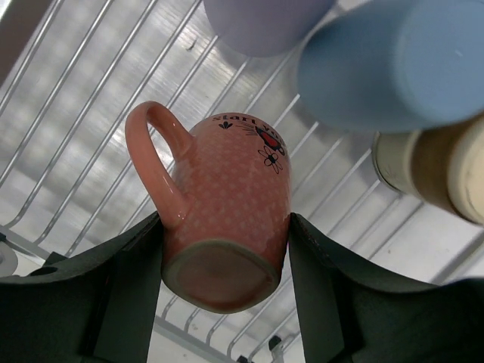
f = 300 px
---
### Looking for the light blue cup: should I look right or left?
right

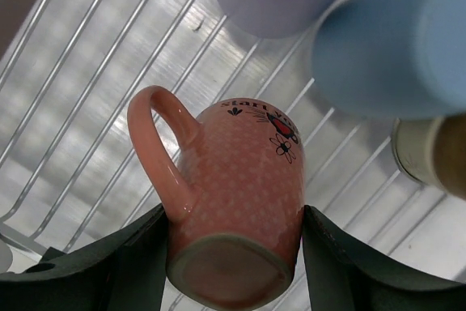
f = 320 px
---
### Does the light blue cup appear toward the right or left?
right

